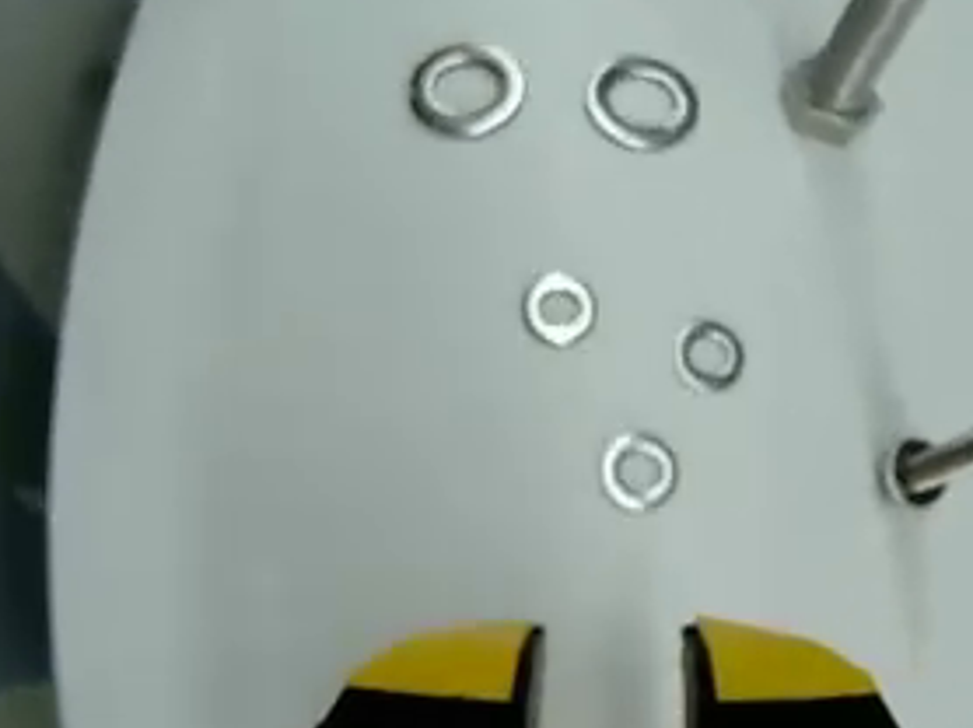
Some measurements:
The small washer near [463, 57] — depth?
approximately 22.5cm
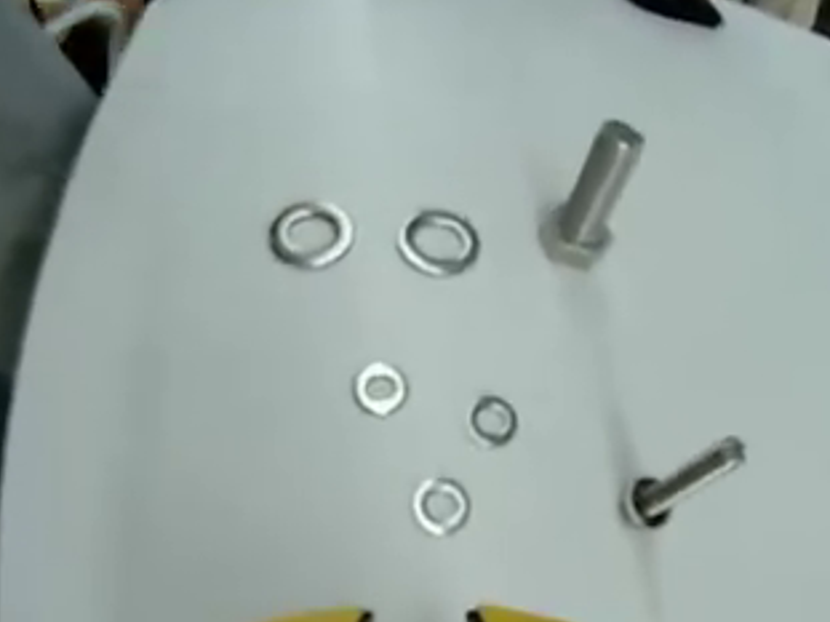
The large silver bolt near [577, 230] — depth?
approximately 22.7cm
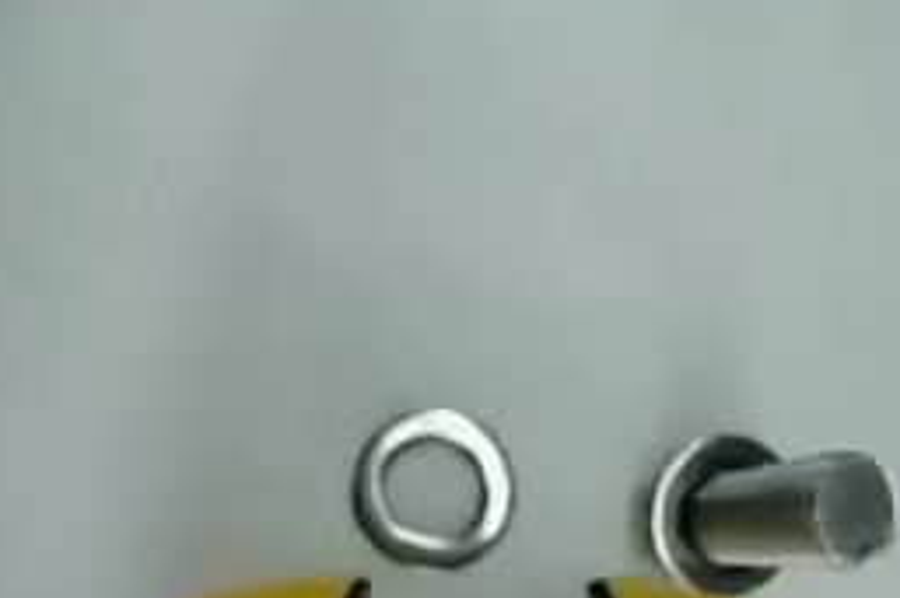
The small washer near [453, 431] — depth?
approximately 16.1cm
